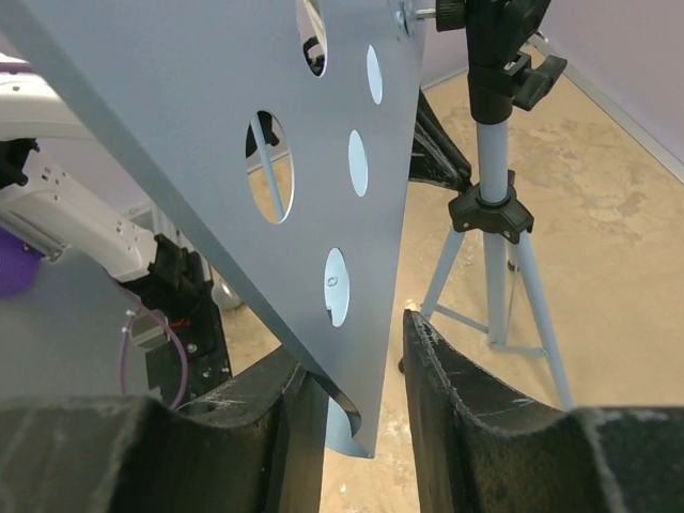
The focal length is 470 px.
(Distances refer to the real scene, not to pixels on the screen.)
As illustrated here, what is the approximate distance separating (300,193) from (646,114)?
79.5 centimetres

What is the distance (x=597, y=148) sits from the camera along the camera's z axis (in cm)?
70.2

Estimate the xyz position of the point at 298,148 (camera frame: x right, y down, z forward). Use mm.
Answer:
(-9, -22, 96)

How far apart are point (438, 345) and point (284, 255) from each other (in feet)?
0.15

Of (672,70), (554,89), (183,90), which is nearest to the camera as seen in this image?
(183,90)

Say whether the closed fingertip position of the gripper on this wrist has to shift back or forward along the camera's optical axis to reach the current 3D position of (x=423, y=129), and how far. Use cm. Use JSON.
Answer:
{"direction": "forward", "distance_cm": 21.1}

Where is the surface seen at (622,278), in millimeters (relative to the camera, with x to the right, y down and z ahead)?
(369, 29, 585)

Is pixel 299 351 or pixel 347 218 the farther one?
pixel 347 218

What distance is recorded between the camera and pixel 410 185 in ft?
2.53

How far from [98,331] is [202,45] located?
2.778 feet

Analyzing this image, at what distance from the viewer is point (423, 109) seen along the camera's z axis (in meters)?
0.36

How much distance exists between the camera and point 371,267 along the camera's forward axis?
13.6 cm

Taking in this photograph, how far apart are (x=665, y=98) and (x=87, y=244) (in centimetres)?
81.2

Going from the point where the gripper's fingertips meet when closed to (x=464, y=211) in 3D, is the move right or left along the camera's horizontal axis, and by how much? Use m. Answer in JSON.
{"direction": "right", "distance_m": 0.084}

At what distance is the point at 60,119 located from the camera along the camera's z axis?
422 millimetres

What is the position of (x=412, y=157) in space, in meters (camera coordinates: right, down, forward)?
(0.055, -0.078, 0.364)

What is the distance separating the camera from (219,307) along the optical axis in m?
0.76

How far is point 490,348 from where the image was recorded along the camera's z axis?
1.945 feet

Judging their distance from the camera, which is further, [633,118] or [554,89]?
[554,89]

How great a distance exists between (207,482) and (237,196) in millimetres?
40

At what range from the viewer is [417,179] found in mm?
372

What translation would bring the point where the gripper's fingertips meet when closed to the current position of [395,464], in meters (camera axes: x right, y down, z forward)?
(0.058, 0.224, 0.407)

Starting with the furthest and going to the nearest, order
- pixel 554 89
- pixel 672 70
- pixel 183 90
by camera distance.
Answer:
1. pixel 554 89
2. pixel 672 70
3. pixel 183 90

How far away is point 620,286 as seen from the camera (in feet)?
1.91

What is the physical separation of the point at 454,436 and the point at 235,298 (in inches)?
26.68

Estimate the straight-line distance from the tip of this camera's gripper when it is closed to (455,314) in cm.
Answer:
50.3
